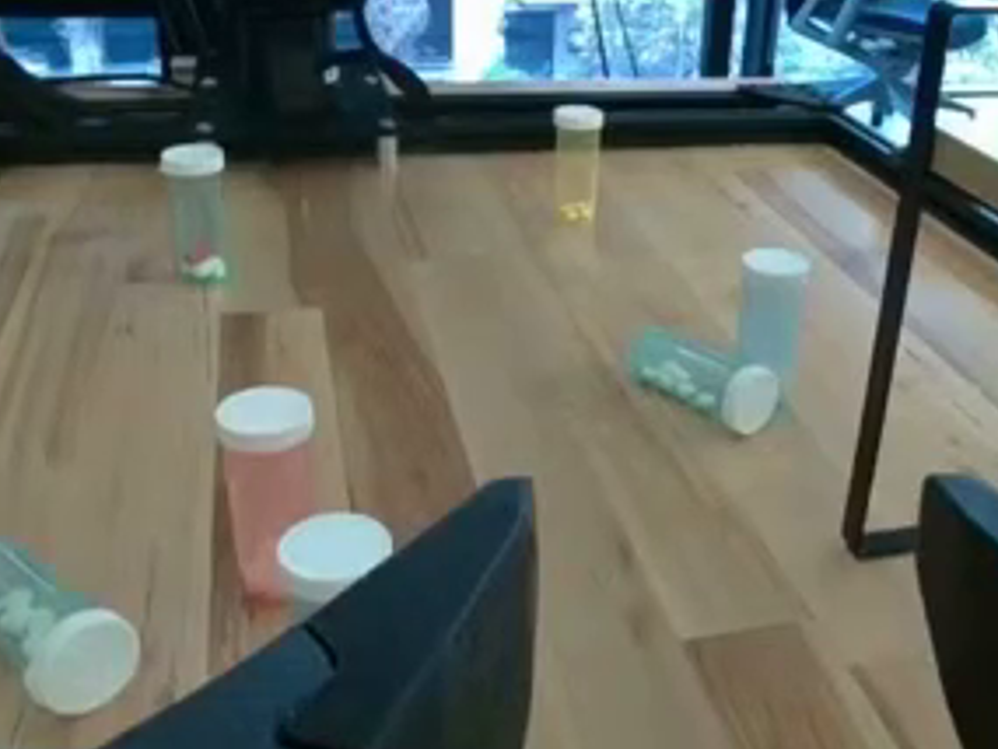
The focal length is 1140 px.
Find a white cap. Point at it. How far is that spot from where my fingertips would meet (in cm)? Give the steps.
Where the fingertips would meet: at (748, 520), depth ≈ 10.9 cm
White cap: at (260, 418), depth ≈ 31.3 cm
Ahead = object depth - fingertip depth = 31.3 - 10.9 = 20.4 cm
Right of the fingertips ≈ -11.5 cm
Down from the fingertips ≈ 0.7 cm
Total distance = √(ahead² + right² + down²) = √(20.4² + (-11.5)² + 0.7²) = 23.4 cm
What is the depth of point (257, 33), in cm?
67.1
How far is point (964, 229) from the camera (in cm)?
66.3
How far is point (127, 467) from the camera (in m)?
0.39
